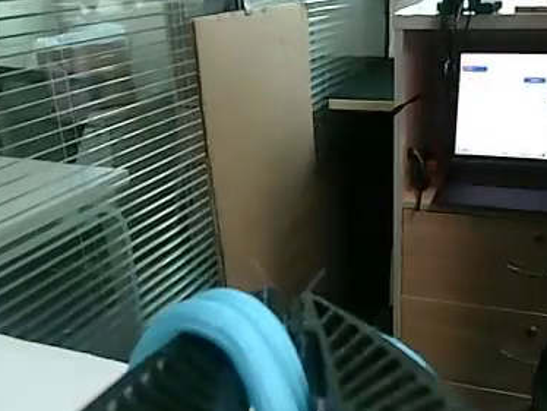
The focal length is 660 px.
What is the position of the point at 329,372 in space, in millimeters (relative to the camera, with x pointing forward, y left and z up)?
(106, -9, -27)

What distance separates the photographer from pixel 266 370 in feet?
0.367

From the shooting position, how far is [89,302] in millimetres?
1065

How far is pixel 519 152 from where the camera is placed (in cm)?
155.2

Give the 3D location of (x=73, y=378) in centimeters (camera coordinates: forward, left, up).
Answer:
(60.1, 17.6, -15.3)

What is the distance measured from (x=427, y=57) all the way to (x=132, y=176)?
2.353ft

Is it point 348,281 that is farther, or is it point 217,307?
point 348,281

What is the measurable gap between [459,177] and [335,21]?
55.2cm

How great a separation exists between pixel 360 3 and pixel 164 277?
105.2 cm

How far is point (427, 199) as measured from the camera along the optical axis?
1.391 meters

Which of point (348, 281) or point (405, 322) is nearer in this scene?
point (405, 322)

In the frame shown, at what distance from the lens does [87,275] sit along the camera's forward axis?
1052mm

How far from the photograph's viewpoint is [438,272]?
1.401 m

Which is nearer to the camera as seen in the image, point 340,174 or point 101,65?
point 101,65

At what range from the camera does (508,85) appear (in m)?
1.513

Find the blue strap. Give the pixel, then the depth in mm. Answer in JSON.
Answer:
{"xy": [258, 385], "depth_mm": 111}

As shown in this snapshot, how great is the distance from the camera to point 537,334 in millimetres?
1368

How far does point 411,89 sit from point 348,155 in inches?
20.43
